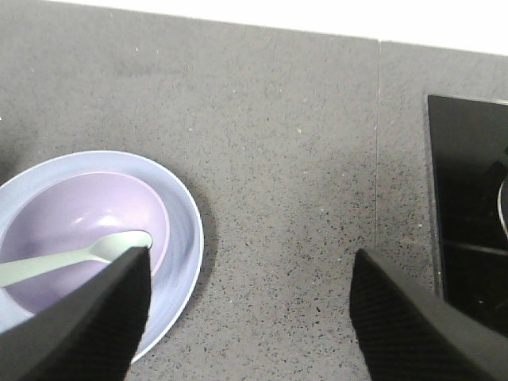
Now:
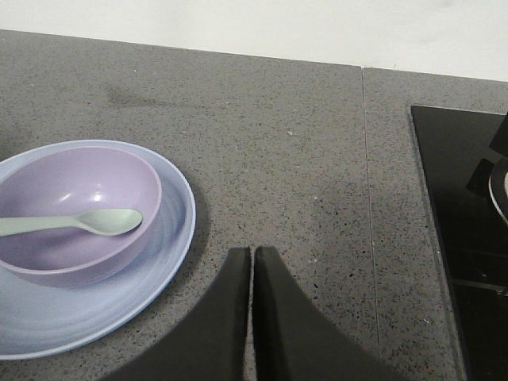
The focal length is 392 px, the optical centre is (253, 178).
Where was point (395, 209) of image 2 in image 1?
[400, 224]
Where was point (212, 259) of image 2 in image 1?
[220, 279]
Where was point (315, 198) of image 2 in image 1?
[321, 210]
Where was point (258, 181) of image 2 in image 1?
[265, 190]
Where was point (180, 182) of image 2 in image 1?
[186, 199]
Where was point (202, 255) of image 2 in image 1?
[211, 275]
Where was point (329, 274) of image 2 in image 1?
[331, 296]
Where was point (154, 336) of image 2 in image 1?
[168, 360]
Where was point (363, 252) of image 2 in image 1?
hidden
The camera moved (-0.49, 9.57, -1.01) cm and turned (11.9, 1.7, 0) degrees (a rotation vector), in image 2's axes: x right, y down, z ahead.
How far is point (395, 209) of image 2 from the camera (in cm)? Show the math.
Match in image 1: (400, 224)
Lens distortion: small
Without the rotation = (400, 224) rotated by (-11.9, -1.7, 0) degrees = (393, 309)
Shift in y = 309 − 209 = 100 px
Pixels from centre = 309 − 178 = 131 px
Depth = (focal length × move down − pixels from centre × move ahead) ÷ shift = (392 × 9.57 − 131 × (-1.01)) ÷ 100 = (3751.44 − (-132.31)) ÷ 100 = 3883.75 ÷ 100 = 38.8 cm
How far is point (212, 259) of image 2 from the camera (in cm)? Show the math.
Match in image 1: (220, 279)
Lens distortion: small
Without the rotation = (220, 279) rotated by (-11.9, -1.7, 0) degrees = (205, 373)
Shift in y = 373 − 259 = 114 px
Pixels from centre = 373 − 178 = 195 px
Depth = (focal length × move down − pixels from centre × move ahead) ÷ shift = (392 × 9.57 − 195 × (-1.01)) ÷ 114 = (3751.44 − (-196.95)) ÷ 114 = 3948.39 ÷ 114 = 34.6 cm
